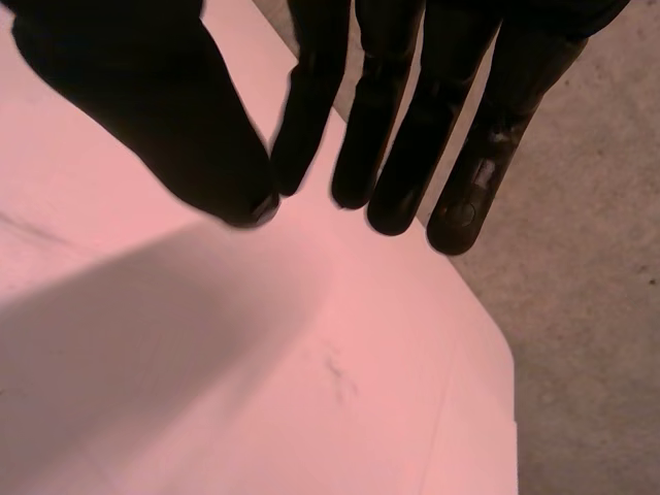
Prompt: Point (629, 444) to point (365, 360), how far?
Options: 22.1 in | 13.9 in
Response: 22.1 in

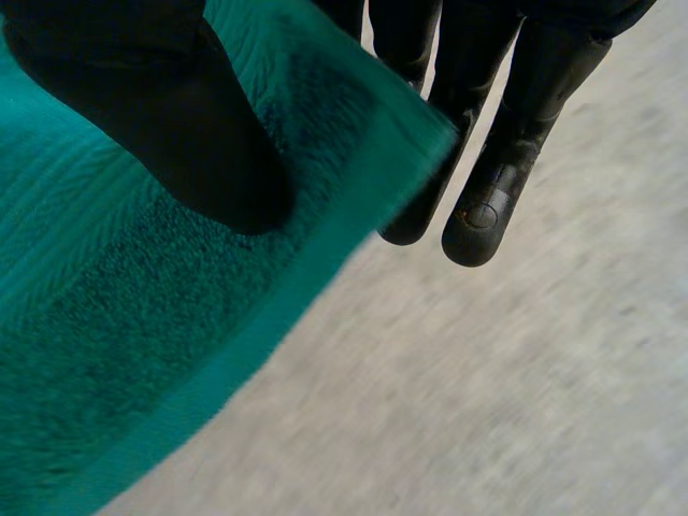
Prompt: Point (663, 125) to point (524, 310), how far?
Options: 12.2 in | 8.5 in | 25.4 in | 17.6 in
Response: 12.2 in

